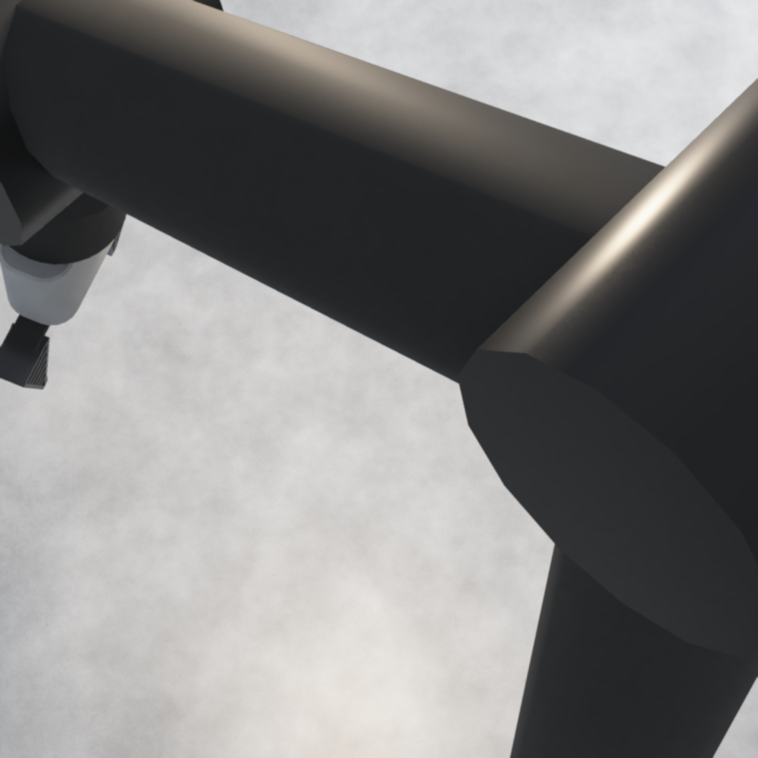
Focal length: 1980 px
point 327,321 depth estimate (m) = 1.422
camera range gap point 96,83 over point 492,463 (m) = 0.144
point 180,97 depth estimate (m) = 0.665
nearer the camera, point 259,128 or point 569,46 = point 259,128
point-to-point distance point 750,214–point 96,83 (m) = 0.289
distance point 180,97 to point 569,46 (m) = 0.902
